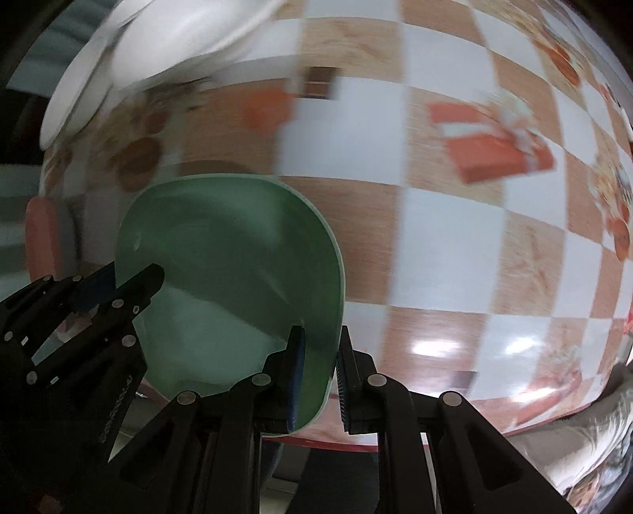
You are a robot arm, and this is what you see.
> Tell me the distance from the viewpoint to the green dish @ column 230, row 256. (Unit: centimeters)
13.7 cm
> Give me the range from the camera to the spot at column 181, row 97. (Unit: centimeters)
14.6 cm
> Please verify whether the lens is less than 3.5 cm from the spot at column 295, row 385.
no
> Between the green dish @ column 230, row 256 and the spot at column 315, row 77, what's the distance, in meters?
0.136 m
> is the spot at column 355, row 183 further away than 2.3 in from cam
yes
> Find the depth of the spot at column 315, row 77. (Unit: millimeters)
133 mm
